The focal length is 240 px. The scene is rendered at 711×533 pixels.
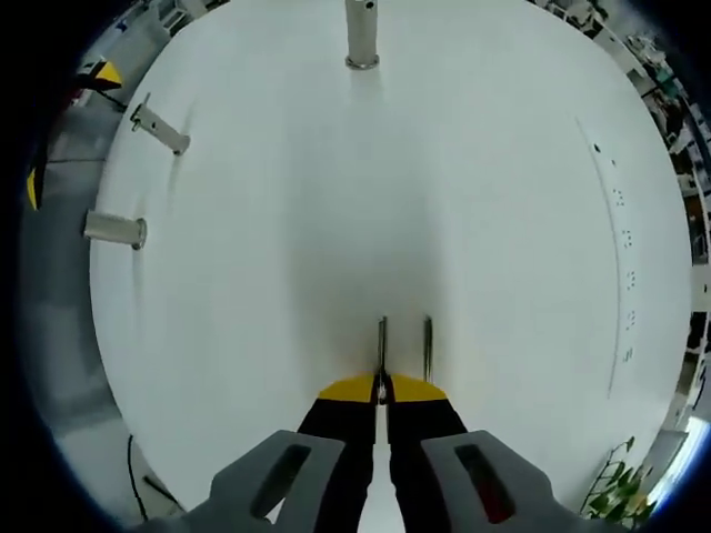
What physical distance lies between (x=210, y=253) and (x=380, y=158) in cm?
11.9

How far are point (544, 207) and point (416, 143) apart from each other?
9.8 centimetres

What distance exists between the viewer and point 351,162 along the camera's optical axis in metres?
0.13

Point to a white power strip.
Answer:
(619, 238)

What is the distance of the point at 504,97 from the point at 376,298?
18.8cm

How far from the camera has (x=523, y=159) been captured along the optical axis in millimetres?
126

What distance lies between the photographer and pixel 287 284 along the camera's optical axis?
0.406 ft

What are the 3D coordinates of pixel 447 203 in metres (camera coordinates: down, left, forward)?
(-0.039, -0.044, 0.125)

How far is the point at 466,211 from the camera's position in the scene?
0.410ft

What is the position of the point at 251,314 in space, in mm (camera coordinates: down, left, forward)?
(25, 68, 123)

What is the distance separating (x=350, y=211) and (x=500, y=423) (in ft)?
0.56

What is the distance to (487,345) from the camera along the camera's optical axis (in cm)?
12.3

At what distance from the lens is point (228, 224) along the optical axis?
12.5 cm

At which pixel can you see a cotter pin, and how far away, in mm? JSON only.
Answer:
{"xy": [380, 350], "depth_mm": 123}

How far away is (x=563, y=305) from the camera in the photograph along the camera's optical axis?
124mm

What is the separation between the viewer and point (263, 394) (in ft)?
0.40
